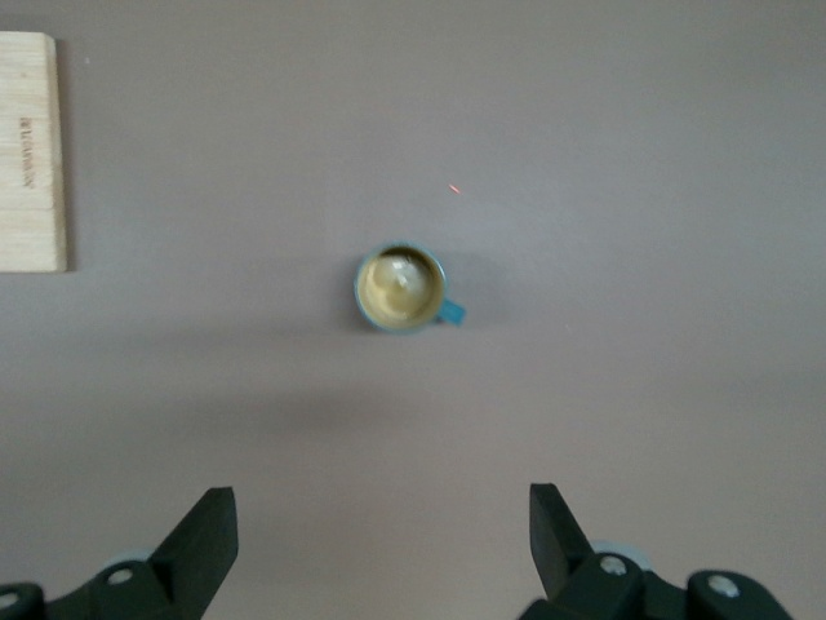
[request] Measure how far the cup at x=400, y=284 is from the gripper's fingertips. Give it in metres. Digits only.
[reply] 0.383
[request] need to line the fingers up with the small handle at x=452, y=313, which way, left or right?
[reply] right
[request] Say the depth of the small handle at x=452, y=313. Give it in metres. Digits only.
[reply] 0.529
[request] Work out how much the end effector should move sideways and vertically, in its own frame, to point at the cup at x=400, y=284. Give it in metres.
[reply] left 0.002 / up 0.045
